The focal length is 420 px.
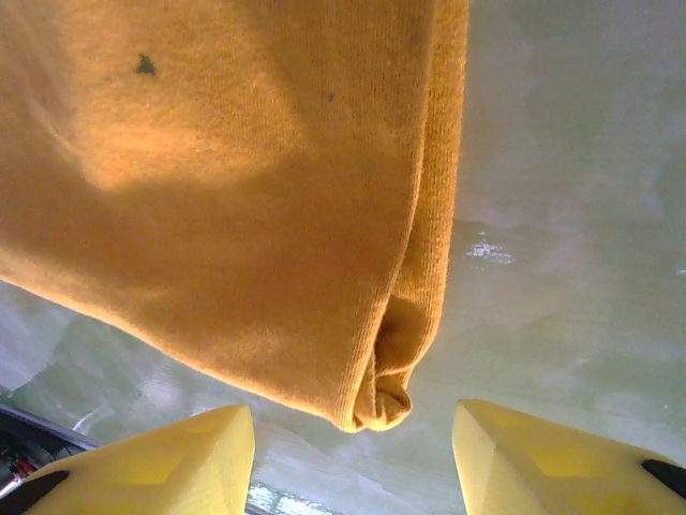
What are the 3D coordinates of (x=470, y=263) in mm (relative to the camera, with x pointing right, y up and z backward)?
(29, -1, -97)

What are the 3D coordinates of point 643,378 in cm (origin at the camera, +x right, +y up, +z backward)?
(6.7, -2.7, -9.3)

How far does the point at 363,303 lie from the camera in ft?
0.31

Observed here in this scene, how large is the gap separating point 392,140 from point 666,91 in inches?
1.79

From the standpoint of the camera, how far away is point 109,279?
0.13 m

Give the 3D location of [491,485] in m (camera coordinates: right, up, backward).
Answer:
(0.025, -0.039, -0.071)

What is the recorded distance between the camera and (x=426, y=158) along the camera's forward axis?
0.08m

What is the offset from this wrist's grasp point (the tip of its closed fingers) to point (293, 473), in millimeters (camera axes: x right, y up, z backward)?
(-25, -58, -90)

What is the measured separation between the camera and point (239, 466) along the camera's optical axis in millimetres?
84

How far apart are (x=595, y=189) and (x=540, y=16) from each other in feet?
0.11

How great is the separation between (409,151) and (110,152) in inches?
3.16

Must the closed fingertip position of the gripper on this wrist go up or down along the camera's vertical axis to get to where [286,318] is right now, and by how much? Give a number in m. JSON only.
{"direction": "up", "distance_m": 0.021}

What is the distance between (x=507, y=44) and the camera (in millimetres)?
74

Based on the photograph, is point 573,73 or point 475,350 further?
point 475,350

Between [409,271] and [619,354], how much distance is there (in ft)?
0.17

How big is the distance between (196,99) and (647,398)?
123mm

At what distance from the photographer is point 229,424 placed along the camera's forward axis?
0.260 ft

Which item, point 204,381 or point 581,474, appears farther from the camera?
point 204,381

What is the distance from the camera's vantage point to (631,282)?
0.276ft

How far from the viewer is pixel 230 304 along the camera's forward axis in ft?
0.37

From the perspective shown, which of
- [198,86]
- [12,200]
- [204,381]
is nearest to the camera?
[198,86]

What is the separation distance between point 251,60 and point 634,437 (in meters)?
0.12

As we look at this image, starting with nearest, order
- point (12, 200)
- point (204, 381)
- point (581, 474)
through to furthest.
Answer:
point (581, 474), point (12, 200), point (204, 381)

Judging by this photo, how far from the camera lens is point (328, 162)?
0.298 feet

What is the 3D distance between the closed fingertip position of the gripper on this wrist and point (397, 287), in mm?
32

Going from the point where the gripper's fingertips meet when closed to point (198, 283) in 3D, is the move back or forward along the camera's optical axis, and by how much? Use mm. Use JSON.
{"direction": "forward", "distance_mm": 24}

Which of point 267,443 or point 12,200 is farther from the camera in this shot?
point 267,443
